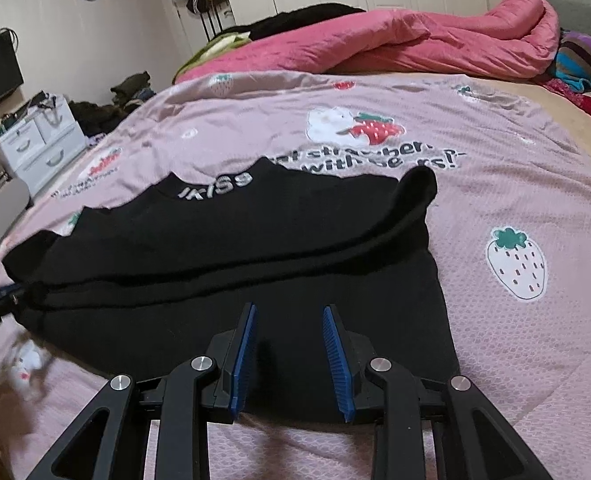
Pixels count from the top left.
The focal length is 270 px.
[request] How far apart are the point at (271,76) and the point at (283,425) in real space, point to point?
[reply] 26.6 inches
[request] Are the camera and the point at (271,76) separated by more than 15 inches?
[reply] yes
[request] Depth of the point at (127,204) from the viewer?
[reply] 12.6 inches
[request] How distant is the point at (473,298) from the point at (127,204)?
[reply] 15.8 inches
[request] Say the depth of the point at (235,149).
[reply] 15.0 inches
